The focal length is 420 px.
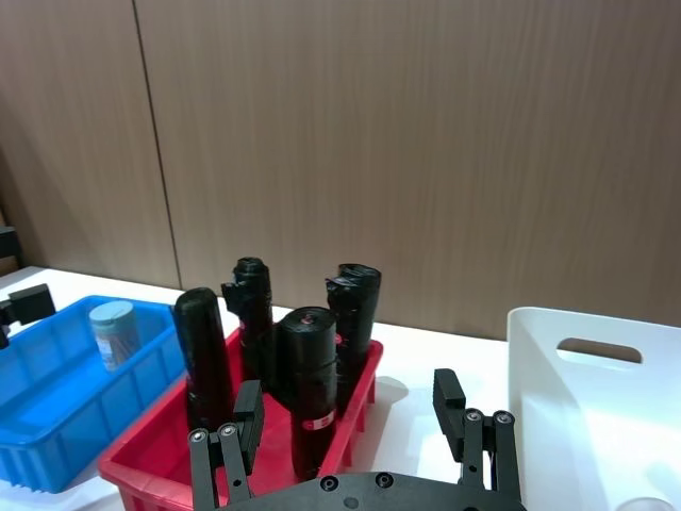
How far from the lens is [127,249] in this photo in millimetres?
777

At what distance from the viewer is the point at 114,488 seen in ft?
1.246

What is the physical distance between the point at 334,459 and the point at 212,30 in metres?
0.563

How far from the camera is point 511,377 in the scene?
0.387 m

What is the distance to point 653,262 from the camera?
50.0 centimetres

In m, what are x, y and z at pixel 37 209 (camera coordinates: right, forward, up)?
(-0.590, 0.814, 0.092)

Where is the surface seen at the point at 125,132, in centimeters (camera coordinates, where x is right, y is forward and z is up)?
(-35.1, 68.4, 20.3)

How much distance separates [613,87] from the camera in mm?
452

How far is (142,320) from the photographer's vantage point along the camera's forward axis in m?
0.564

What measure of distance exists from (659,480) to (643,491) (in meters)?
0.023

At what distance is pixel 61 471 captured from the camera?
371mm

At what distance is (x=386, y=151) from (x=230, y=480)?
19.45 inches

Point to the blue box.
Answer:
(44, 427)

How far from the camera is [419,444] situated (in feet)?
1.406

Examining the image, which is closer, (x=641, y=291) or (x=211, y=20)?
(x=641, y=291)

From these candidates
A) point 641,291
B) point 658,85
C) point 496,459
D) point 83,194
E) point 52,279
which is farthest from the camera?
point 52,279

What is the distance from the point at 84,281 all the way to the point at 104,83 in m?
0.377

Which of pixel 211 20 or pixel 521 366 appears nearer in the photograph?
pixel 521 366
